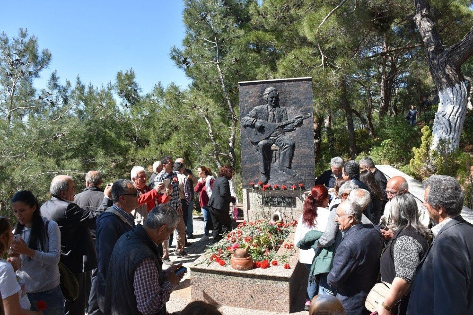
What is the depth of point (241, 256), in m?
3.594
